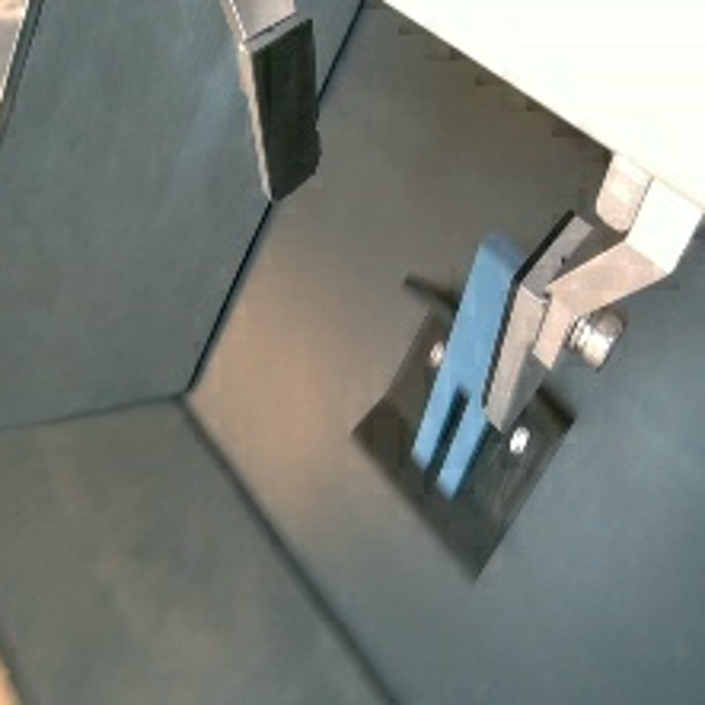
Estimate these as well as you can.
1. Need depth of the surface at x=145, y=295 from the camera. In cm, please.
Its depth is about 46.6 cm.
2. How far off is the surface at x=617, y=575 from whoever took this picture (cm)?
Close to 32.6 cm.
3. Estimate the distance between the camera and the surface at x=661, y=674. In cm, please.
About 31.3 cm.
